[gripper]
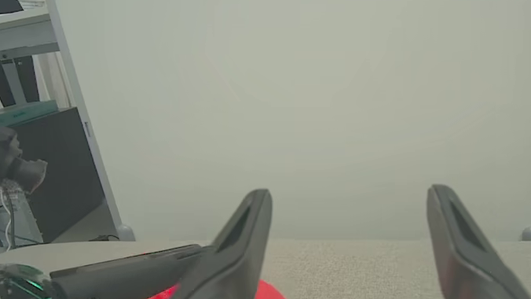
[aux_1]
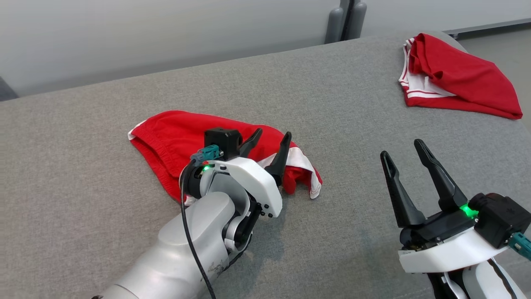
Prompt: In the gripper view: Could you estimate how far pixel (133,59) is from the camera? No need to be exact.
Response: 877 mm.

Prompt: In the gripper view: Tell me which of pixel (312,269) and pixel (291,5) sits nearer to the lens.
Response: Pixel (312,269).

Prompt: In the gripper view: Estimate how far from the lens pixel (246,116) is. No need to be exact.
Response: 815 mm.

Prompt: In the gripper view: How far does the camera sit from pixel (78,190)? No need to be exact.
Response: 1857 mm.

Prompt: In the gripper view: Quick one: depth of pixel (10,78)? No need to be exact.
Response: 1690 mm.

